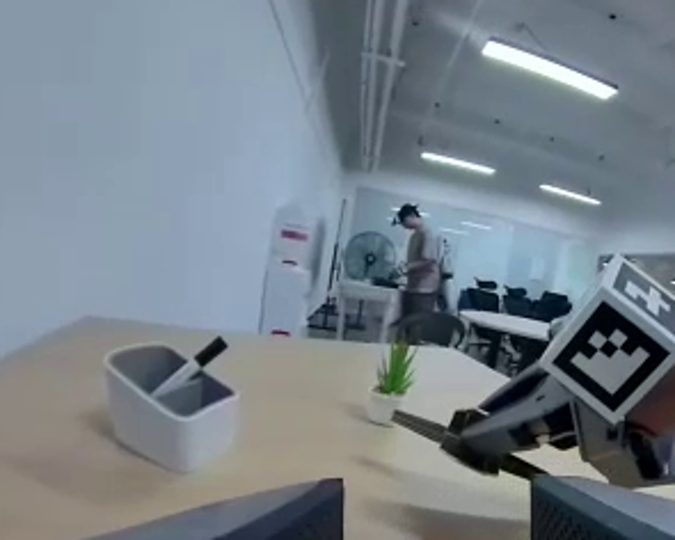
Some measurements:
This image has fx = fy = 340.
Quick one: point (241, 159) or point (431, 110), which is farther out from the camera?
point (431, 110)

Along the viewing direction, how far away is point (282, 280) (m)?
2.61 metres

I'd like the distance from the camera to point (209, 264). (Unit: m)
1.65 metres

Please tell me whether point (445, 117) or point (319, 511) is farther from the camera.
point (445, 117)

